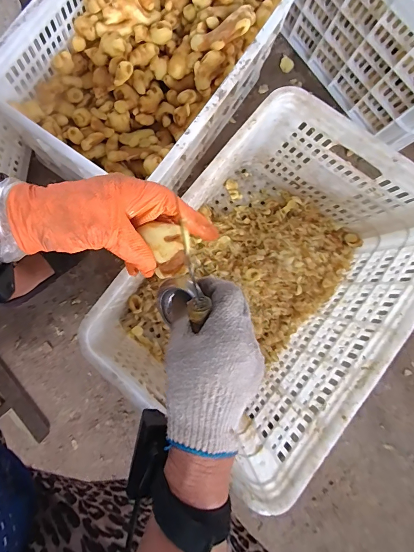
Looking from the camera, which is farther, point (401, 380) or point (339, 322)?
point (401, 380)

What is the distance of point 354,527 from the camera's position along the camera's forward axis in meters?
0.807

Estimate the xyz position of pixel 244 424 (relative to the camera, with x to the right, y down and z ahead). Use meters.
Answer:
(0.058, 0.269, 0.698)

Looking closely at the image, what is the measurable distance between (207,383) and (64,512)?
0.255 metres

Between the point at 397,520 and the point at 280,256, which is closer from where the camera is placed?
the point at 280,256

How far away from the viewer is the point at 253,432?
2.147 feet

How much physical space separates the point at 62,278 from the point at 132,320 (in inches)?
7.40

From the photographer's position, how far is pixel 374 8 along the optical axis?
0.625m

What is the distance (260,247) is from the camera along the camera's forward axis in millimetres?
744

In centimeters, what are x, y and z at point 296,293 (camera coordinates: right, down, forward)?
(17.5, 2.5, 75.3)

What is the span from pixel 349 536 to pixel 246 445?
1.109ft

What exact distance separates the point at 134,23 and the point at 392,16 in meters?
0.476

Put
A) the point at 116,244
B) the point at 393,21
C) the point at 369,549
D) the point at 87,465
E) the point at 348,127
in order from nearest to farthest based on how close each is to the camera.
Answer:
the point at 116,244 → the point at 348,127 → the point at 393,21 → the point at 87,465 → the point at 369,549

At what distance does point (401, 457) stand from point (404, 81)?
764 millimetres

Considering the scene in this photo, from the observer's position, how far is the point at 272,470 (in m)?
0.546

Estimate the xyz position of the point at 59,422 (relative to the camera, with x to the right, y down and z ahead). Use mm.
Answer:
(-327, 307, 723)

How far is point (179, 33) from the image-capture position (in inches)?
23.94

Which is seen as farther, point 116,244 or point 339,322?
point 339,322

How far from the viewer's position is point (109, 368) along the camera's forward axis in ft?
1.509

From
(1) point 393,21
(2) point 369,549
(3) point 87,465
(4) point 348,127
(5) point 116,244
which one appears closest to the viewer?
(5) point 116,244

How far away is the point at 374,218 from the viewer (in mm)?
703

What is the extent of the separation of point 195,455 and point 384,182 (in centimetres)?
52.4

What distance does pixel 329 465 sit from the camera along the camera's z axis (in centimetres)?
82.3
